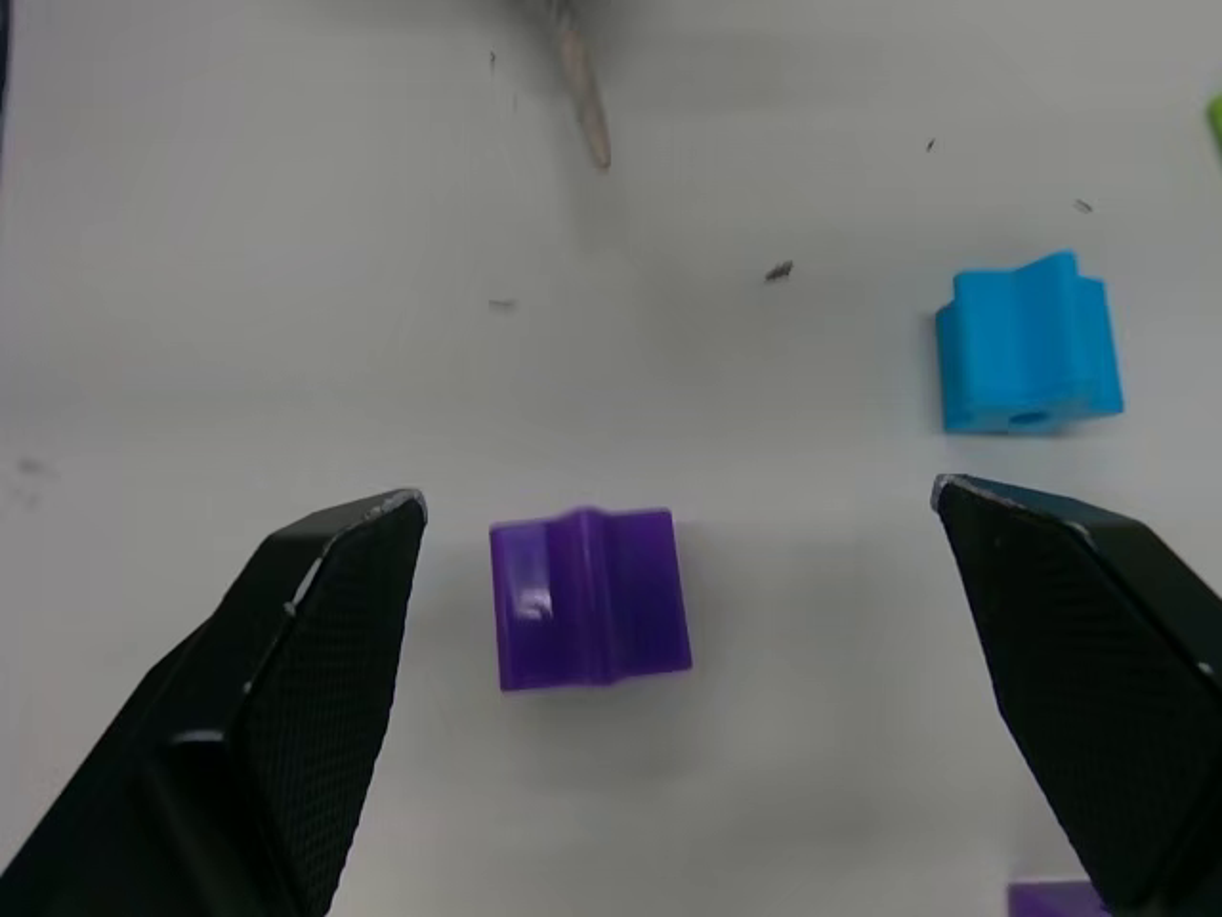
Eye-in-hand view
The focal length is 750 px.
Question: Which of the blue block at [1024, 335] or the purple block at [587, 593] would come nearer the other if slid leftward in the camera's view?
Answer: the blue block

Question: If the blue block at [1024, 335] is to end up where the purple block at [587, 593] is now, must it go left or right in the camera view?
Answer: left

